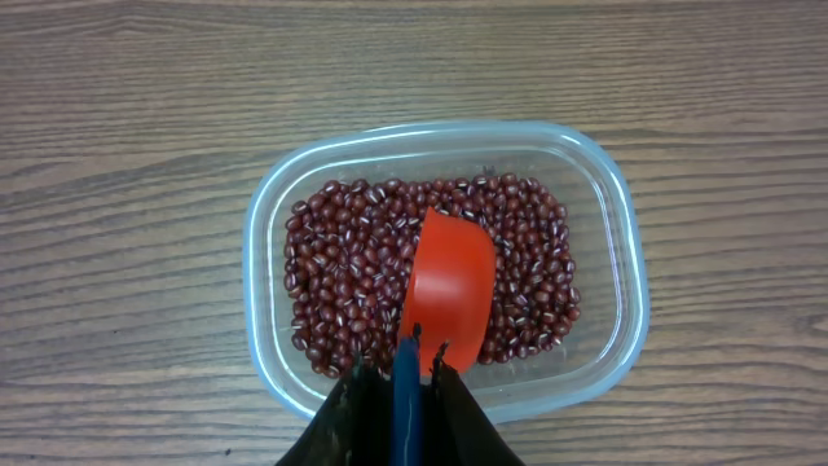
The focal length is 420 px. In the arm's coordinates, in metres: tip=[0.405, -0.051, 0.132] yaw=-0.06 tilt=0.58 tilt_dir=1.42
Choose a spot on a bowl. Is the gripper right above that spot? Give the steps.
Bowl: pixel (423, 150)
Going straight down, the gripper lands at: (399, 340)
Offset right in the picture ≈ 0.009 m
Offset up in the picture ≈ 0.080 m
Picture right, in the arm's axes = (cos(yaw), sin(yaw)) = (cos(-0.06), sin(-0.06)) = (0.998, -0.060)
Picture up, in the arm's axes = (-sin(yaw), cos(yaw)) = (0.060, 0.998)
Move = offset right × picture right + offset up × picture up = 0.009 × (0.998, -0.060) + 0.080 × (0.060, 0.998) = (0.014, 0.079) m
Target = tip + move = (0.405, -0.051) + (0.014, 0.079) = (0.419, 0.028) m
Distance to move = √(0.014² + 0.079²) = 0.080 m
Lined up (within 0.02 m)? 0.080 ≥ 0.02, so no
